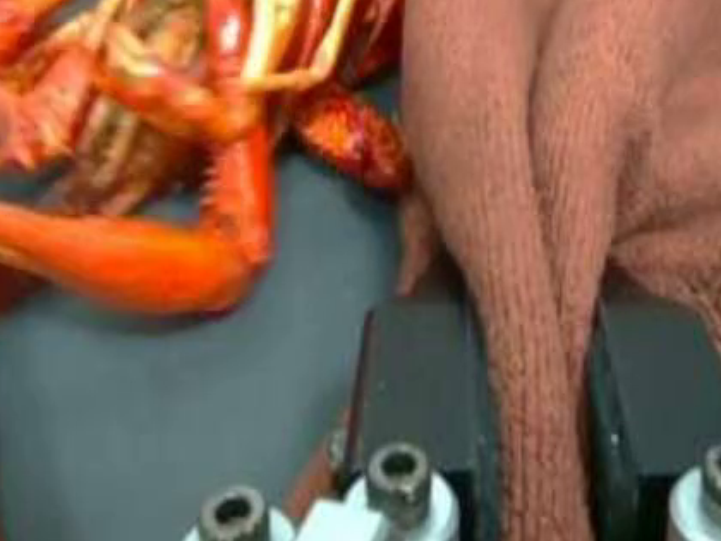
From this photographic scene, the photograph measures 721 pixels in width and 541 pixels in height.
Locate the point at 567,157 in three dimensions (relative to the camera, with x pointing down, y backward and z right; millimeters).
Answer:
(-12, -116, 29)

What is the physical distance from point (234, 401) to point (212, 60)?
1.67 inches

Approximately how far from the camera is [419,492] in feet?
0.27

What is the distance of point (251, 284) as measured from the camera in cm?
13.2

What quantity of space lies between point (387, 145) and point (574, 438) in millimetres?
61

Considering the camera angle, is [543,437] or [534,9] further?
[534,9]

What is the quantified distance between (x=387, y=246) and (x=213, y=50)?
1.46 inches

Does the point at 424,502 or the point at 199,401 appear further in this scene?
the point at 199,401

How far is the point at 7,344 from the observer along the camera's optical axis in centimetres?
12.3

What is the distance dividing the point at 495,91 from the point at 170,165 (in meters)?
0.06

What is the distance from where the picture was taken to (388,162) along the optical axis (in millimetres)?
145

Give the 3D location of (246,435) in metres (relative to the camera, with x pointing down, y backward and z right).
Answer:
(0.017, -0.118, -0.015)

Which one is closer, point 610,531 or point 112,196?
point 610,531

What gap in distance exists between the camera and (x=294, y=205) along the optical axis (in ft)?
0.48

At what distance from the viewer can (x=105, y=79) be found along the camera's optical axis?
5.26 inches

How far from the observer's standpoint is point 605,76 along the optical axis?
0.12 meters

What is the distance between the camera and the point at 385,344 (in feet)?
0.34

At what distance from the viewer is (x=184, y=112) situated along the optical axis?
0.13 m

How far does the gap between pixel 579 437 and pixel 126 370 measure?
0.06m

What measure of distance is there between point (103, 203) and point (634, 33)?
3.37 inches

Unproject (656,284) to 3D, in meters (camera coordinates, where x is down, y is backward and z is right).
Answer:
(0.002, -0.137, 0.050)
